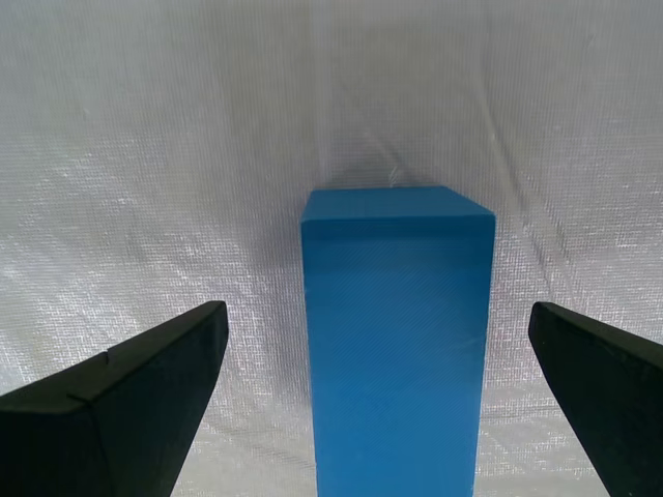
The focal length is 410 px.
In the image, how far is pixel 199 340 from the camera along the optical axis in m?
0.089

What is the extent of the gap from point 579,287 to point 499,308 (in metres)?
0.025

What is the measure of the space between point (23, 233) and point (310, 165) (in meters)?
0.088

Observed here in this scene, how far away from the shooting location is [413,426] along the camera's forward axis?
96 millimetres

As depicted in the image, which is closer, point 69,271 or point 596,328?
point 596,328

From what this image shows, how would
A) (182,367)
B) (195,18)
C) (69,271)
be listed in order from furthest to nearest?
(69,271), (195,18), (182,367)

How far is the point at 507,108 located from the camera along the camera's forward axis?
109 millimetres

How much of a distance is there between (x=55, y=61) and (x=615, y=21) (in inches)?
5.72

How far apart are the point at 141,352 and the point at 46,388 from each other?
0.050ft

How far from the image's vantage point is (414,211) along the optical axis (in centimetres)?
8.6

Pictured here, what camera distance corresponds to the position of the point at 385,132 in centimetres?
11.1

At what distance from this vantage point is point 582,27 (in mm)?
103

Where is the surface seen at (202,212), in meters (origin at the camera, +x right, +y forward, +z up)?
(-0.040, 0.118, 0.011)

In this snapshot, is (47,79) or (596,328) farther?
(47,79)

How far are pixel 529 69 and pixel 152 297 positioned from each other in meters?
0.126

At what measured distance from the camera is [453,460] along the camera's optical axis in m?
0.099

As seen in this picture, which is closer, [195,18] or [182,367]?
[182,367]

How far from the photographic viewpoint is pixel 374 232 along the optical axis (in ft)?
0.271

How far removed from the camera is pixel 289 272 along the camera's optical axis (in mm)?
123

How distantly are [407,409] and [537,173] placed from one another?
0.073 m

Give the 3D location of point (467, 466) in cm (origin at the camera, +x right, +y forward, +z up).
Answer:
(3.2, 10.0, -5.3)

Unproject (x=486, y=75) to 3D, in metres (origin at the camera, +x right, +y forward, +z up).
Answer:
(0.039, 0.107, 0.047)

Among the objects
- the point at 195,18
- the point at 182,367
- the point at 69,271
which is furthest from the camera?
the point at 69,271
